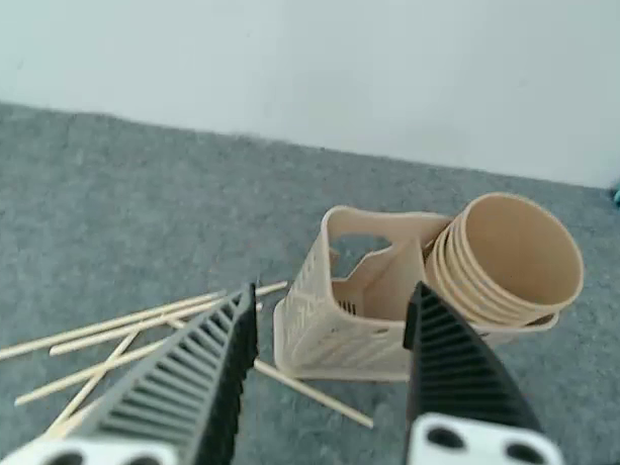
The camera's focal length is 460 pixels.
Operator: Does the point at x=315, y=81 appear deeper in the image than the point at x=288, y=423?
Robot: Yes
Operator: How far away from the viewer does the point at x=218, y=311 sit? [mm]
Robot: 114
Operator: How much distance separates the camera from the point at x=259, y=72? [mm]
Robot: 474
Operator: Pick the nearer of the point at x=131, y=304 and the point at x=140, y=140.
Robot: point at x=131, y=304
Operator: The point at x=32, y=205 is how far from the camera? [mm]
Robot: 398
